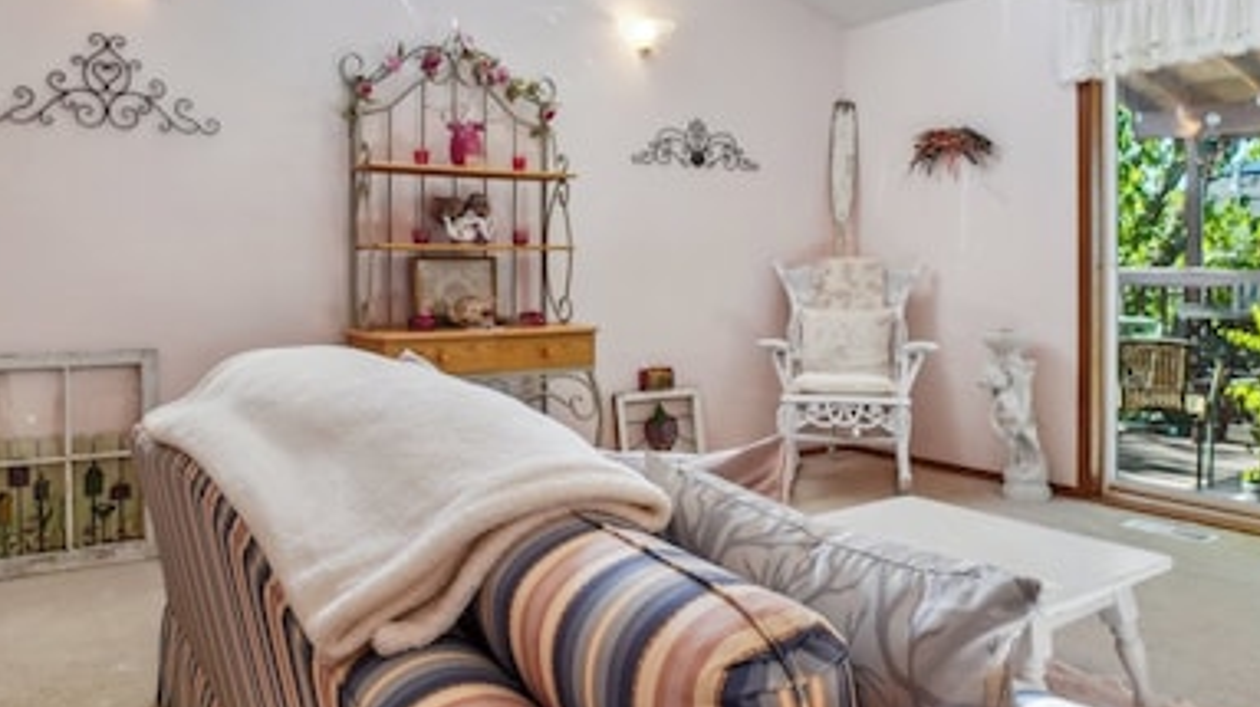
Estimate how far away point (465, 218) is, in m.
4.06
